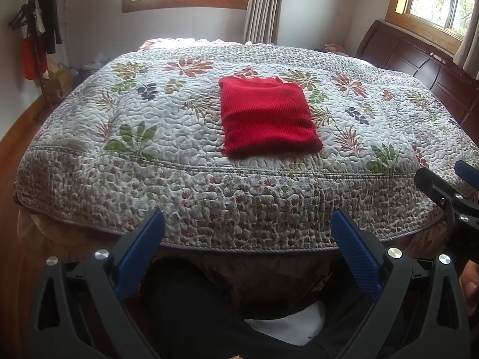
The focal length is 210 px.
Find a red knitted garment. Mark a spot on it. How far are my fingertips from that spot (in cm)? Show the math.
Where the fingertips would meet: pixel (247, 204), depth ~ 13.1 cm
Red knitted garment: pixel (266, 116), depth ~ 45.5 cm
Ahead = object depth - fingertip depth = 45.5 - 13.1 = 32.4 cm
Right of the fingertips ~ 4.3 cm
Down from the fingertips ~ -11.3 cm
Distance = sqrt(ahead**2 + right**2 + down**2) = sqrt(32.4**2 + 4.3**2 + (-11.3)**2) = 34.6 cm
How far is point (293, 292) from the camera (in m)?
0.49
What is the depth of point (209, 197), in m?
0.36
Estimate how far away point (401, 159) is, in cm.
45.1
